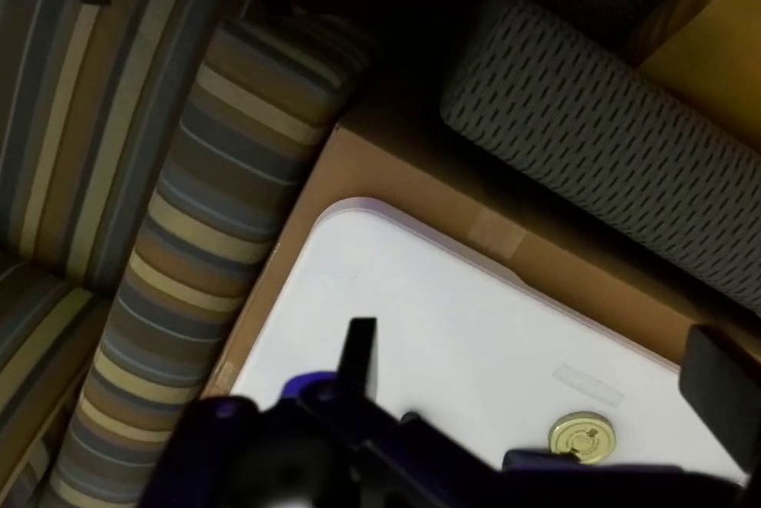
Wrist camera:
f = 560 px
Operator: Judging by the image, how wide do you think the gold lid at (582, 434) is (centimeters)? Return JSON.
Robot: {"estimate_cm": 6.8}
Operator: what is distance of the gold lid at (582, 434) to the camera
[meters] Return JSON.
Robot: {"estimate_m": 0.575}
